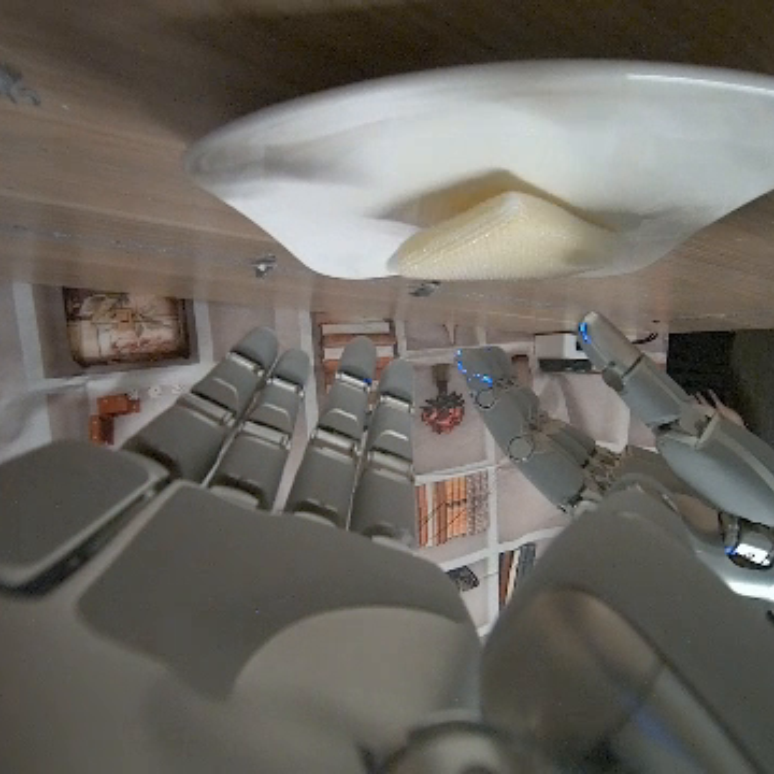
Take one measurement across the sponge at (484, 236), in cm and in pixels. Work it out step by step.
Physical span: about 9.4 cm
Endpoints: (408, 238), (610, 233)
Span in the image = sqrt((610 - 408)^2 + (238 - 233)^2) = 202 px
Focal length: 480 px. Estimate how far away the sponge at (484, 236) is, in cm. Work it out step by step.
Depth = focal length * physical span / span in the image = 480 * 9.4 / 202 = 22.3 cm
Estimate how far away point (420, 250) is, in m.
0.24
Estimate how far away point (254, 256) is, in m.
0.38
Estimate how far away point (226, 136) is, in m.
0.13
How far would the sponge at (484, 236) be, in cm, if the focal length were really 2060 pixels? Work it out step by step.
Depth = focal length * physical span / span in the image = 2060 * 9.4 / 202 = 95.9 cm
